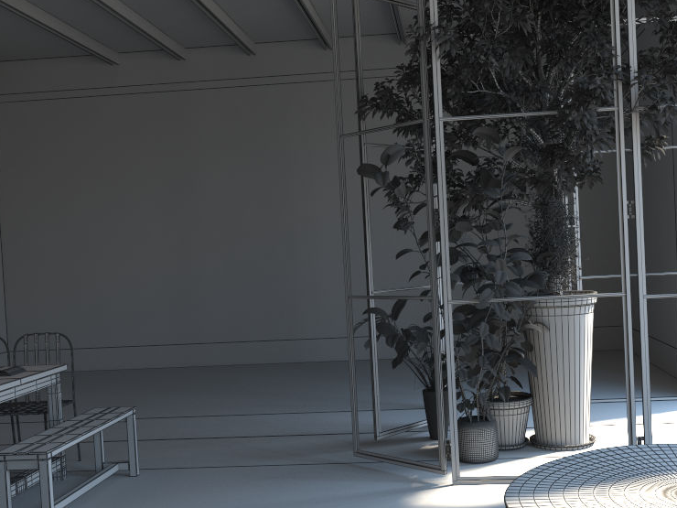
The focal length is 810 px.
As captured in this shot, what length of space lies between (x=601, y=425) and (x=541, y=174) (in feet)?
7.82

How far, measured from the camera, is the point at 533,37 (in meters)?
5.63

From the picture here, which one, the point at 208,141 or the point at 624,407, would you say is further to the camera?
the point at 208,141

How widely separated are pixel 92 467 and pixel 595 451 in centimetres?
368

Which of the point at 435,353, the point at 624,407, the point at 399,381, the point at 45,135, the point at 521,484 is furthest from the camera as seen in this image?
the point at 45,135

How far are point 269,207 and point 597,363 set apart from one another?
4742mm

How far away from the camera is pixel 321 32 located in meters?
10.1

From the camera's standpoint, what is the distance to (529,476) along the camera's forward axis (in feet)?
12.4

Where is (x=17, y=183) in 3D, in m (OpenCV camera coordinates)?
(-4.43, -0.97, 11.56)

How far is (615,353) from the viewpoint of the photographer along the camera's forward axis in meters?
10.1

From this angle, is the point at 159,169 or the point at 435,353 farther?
the point at 159,169

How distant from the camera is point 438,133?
194 inches

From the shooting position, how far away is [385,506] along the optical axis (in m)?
4.63

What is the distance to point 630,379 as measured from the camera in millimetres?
4793

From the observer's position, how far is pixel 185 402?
8476mm

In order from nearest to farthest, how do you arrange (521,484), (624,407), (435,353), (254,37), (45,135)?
(521,484) → (435,353) → (624,407) → (254,37) → (45,135)

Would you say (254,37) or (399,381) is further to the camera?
(254,37)

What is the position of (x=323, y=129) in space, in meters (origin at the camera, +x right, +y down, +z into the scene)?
(-0.20, -1.67, 10.96)

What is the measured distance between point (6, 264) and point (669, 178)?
8751 millimetres

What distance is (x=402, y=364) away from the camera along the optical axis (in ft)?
33.6

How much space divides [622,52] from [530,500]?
7.96 meters

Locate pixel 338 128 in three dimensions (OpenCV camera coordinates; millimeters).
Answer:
(0, -854, 5568)

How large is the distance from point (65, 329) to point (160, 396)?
3211 mm
